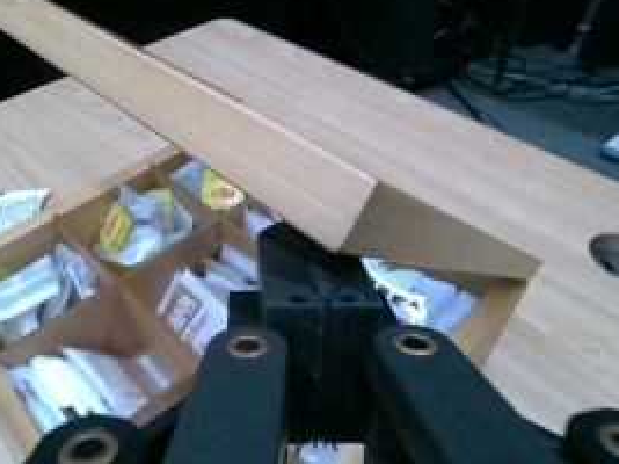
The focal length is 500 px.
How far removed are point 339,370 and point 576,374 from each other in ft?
0.938

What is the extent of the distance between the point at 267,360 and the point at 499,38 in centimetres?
230.8

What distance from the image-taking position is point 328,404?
0.271 ft

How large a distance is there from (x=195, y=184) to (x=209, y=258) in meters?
0.062

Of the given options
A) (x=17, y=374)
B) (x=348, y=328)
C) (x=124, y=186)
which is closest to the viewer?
(x=348, y=328)

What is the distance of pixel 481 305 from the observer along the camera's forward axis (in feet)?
0.834

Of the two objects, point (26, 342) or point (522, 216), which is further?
point (522, 216)

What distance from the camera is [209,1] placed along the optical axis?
1.380m

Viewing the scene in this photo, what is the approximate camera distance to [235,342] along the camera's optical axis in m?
0.071

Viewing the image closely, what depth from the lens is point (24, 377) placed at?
0.718 feet

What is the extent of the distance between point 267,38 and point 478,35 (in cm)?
161.4

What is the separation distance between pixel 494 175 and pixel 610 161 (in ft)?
4.568

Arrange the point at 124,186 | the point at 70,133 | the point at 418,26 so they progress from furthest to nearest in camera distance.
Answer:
the point at 418,26 → the point at 70,133 → the point at 124,186

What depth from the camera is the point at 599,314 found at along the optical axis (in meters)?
0.349

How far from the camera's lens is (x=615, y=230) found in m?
0.407

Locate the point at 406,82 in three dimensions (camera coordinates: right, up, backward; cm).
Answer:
(33.7, 52.6, -180.7)

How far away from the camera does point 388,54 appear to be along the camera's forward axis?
1778mm

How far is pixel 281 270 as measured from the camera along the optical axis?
0.090 metres

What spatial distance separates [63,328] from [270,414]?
214mm

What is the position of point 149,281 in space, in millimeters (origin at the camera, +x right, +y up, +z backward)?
(-87, -27, -264)

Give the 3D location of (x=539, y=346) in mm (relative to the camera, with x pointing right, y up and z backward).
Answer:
(141, -71, -328)

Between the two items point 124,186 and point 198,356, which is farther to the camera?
point 124,186
